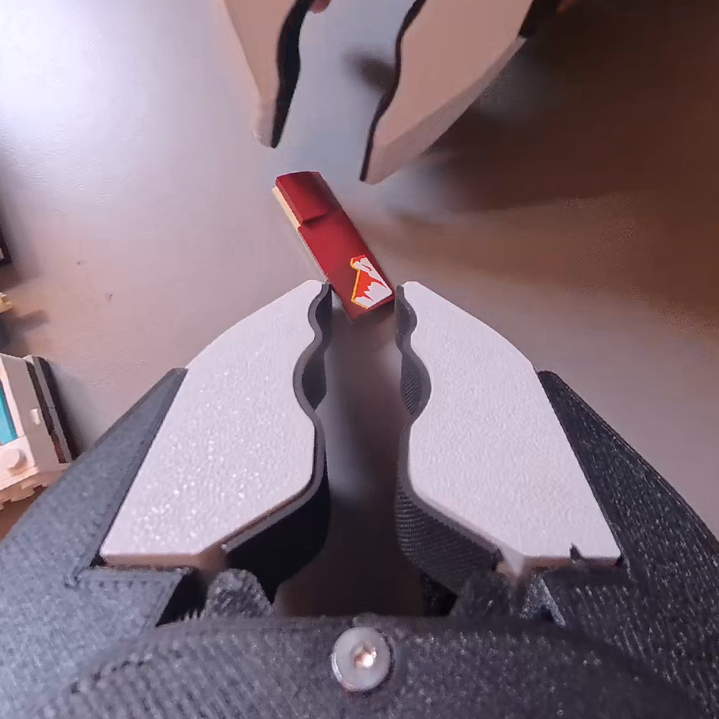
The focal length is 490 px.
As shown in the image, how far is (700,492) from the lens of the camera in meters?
0.142

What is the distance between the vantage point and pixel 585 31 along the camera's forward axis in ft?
0.538

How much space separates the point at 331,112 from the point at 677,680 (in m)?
0.162

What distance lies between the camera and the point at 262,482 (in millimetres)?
74

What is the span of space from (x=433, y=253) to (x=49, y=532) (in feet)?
0.393

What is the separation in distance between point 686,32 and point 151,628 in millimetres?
229

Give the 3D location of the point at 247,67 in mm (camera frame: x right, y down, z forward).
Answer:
(-27, -72, 116)

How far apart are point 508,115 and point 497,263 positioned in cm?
5.3

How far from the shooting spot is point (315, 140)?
0.156m

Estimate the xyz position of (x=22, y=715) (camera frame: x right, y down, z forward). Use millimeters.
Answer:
(-31, 33, 49)

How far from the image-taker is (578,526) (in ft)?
0.226

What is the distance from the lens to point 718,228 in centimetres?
15.4

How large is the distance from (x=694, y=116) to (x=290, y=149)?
0.137 m

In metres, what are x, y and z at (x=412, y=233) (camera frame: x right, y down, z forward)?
(0.017, -0.041, 0.152)

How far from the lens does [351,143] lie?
15.6cm

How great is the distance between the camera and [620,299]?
150 mm

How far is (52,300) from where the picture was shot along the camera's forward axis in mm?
147
